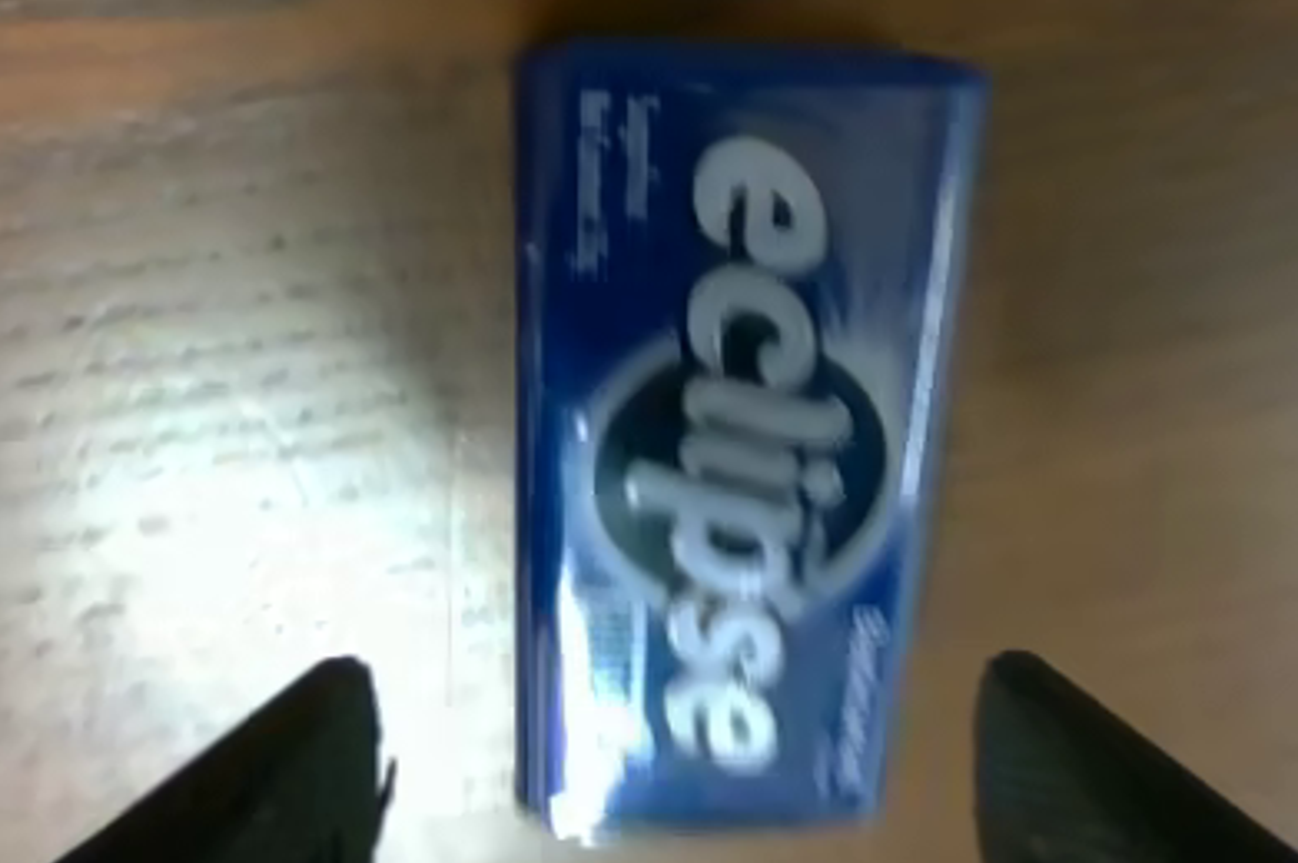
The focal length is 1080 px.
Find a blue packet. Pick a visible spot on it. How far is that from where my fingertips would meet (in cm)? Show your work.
Where the fingertips would meet: pixel (662, 739), depth ≈ 9.5 cm
Blue packet: pixel (745, 170), depth ≈ 9.2 cm
Ahead = object depth − fingertip depth = 9.2 − 9.5 = -0.3 cm
Right of the fingertips ≈ 0.7 cm
Down from the fingertips ≈ -5.0 cm
Distance = √(ahead² + right² + down²) = √((-0.3)² + 0.7² + (-5.0)²) = 5.1 cm
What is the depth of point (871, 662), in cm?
10.6
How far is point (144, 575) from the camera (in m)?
0.120
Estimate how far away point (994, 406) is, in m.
0.122
